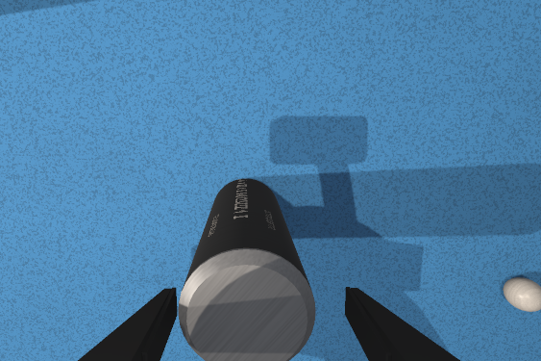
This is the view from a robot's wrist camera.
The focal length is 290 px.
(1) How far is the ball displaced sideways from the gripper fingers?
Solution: 8.3 inches to the right
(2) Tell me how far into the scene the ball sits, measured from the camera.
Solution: around 9.0 inches
